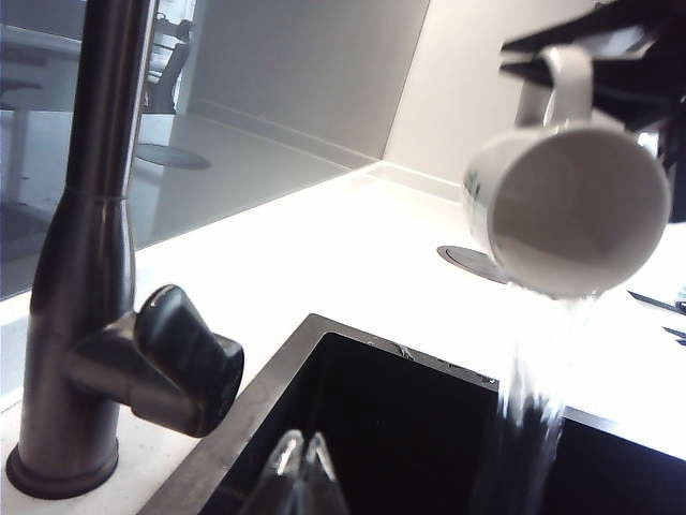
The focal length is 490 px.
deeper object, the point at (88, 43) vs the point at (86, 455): the point at (86, 455)
